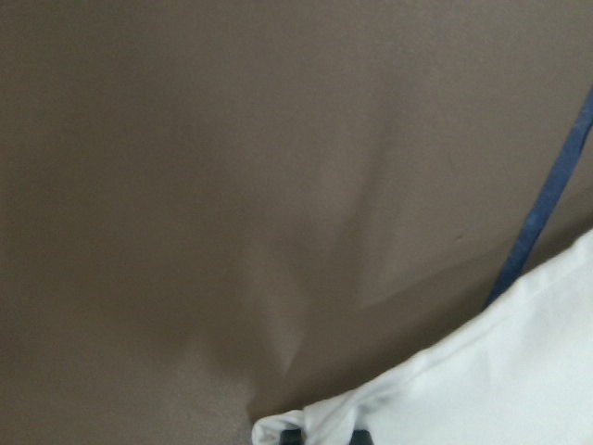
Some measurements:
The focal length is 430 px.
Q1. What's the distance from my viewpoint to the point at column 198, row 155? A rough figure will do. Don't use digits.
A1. Five inches.

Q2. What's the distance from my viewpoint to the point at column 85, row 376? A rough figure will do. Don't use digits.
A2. Six inches.

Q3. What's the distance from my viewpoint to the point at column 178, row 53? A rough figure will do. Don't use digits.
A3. Five inches.

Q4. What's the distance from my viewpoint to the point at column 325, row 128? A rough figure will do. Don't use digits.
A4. Six inches.

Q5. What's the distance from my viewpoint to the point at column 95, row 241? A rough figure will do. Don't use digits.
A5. Five inches.

